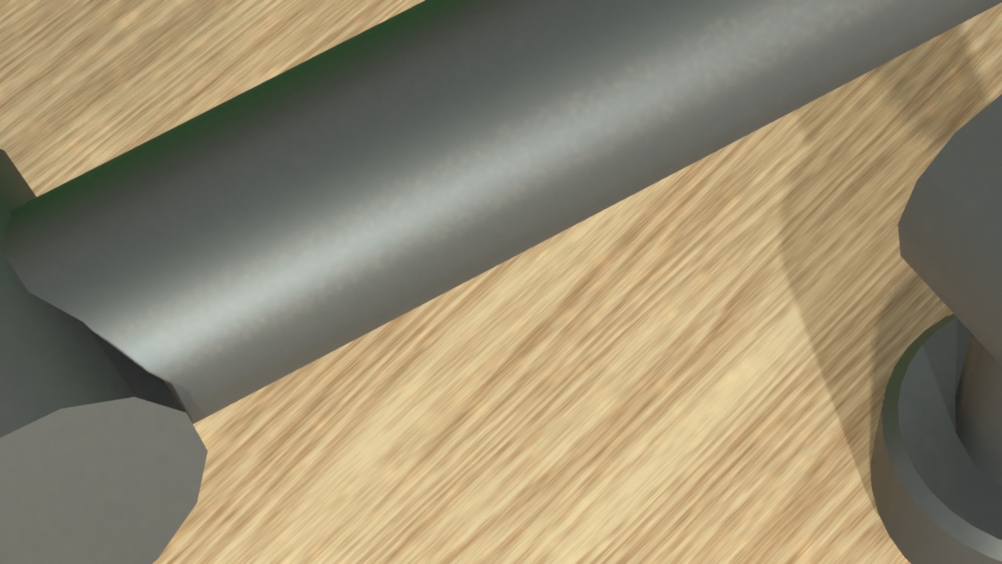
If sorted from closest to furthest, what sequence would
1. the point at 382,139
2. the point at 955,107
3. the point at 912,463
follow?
the point at 382,139 < the point at 912,463 < the point at 955,107

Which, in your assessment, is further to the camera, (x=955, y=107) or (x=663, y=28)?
(x=955, y=107)

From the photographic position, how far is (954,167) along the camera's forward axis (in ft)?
2.308

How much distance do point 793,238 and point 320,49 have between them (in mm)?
170

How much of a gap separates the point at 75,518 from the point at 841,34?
0.180 metres

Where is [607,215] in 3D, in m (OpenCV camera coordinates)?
(0.033, -0.021, 0.860)

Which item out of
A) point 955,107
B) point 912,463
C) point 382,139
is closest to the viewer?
point 382,139

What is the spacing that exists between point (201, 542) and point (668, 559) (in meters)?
0.134

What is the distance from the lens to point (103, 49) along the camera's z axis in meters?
0.900

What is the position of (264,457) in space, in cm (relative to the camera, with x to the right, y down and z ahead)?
(-6.9, 5.2, 80.2)

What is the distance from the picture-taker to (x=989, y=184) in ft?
2.285

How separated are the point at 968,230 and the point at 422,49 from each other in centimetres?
21.2

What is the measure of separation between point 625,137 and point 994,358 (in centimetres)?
21.8

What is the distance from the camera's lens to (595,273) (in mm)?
846

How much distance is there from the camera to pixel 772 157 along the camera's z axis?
875 mm

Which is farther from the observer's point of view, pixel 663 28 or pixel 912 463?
pixel 912 463

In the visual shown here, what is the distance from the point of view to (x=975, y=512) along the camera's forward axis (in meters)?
0.752

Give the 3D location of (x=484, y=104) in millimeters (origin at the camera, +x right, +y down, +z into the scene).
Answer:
(-3, -35, 535)

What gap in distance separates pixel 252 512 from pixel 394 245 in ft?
0.887

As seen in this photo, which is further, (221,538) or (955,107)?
(955,107)

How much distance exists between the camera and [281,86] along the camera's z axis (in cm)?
54.5

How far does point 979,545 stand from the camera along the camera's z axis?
2.457ft

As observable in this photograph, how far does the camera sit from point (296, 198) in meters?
0.530
